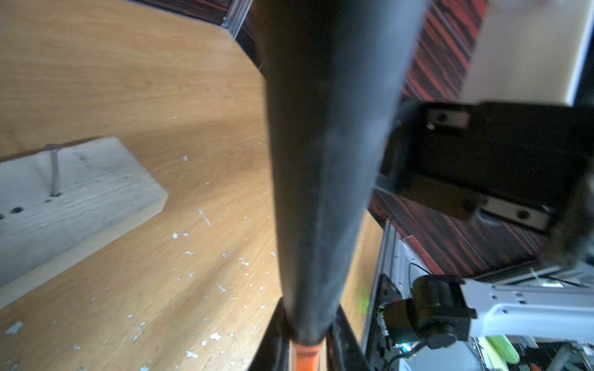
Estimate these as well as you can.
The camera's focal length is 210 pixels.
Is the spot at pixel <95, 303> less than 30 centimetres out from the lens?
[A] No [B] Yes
B
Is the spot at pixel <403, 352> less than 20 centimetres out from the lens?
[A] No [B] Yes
A
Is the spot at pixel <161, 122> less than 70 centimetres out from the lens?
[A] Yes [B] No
A
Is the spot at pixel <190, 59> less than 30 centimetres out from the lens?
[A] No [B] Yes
A
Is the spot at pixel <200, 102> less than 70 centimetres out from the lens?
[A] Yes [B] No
A
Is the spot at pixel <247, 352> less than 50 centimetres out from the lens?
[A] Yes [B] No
A
